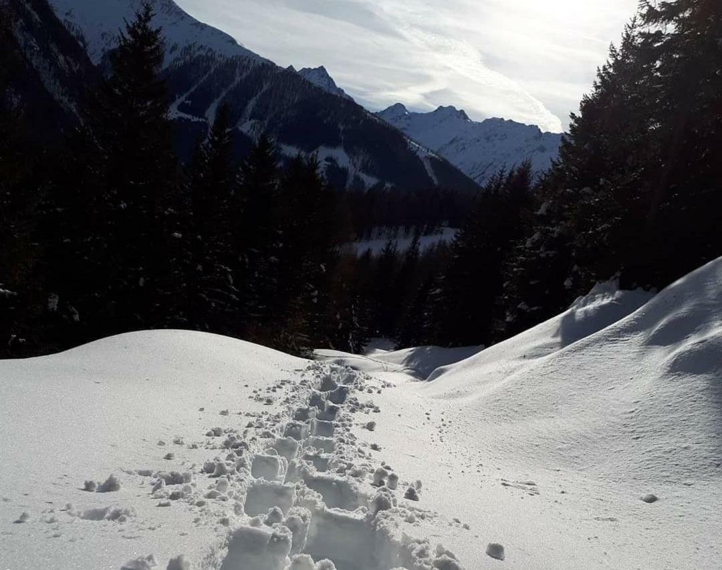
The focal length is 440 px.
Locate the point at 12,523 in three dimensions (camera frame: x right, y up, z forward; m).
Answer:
(-2.45, -1.67, 3.10)

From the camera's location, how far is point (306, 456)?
5527 millimetres

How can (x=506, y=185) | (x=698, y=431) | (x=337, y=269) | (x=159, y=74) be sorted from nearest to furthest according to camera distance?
1. (x=698, y=431)
2. (x=159, y=74)
3. (x=506, y=185)
4. (x=337, y=269)

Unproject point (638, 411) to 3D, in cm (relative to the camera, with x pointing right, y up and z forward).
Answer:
(470, -213, 747)

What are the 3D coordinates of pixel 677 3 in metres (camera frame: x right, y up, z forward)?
(10.20, 9.06, 14.23)

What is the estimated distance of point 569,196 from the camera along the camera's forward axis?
2072 cm

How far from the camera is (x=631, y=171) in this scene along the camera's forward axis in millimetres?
15930

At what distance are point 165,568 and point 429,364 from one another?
23.9 meters

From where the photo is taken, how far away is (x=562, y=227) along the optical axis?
65.7 feet

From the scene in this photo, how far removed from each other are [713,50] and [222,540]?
686 inches

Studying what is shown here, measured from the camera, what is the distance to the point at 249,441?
5.56 m

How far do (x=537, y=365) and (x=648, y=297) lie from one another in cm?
506

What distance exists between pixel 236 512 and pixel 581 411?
695 cm

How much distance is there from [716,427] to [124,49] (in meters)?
20.5

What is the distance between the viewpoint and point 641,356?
9148mm

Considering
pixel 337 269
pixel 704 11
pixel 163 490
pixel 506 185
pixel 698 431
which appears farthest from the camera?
pixel 337 269

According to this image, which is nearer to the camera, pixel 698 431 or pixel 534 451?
pixel 698 431

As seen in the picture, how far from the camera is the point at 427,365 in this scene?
85.3 ft

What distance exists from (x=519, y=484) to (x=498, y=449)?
172cm

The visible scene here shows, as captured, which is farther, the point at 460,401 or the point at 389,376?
the point at 389,376

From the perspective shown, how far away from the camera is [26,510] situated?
3275 millimetres

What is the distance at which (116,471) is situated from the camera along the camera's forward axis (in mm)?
4246
